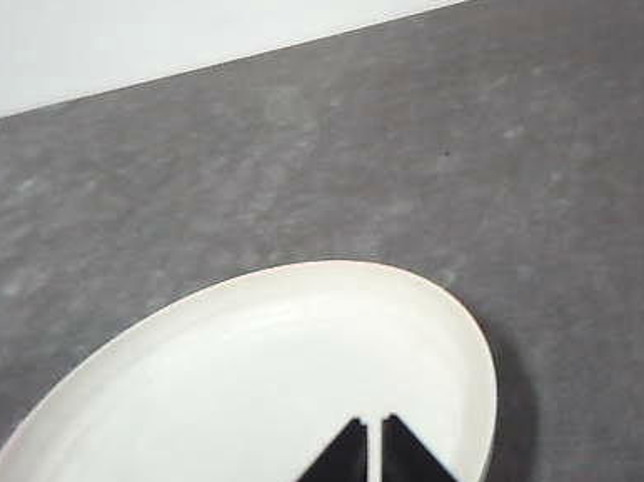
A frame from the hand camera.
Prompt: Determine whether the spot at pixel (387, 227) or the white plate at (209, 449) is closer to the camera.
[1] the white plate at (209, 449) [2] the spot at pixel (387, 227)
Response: 1

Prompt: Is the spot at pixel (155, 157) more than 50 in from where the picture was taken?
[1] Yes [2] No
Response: 2

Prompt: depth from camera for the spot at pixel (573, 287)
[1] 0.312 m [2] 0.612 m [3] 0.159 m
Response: 1

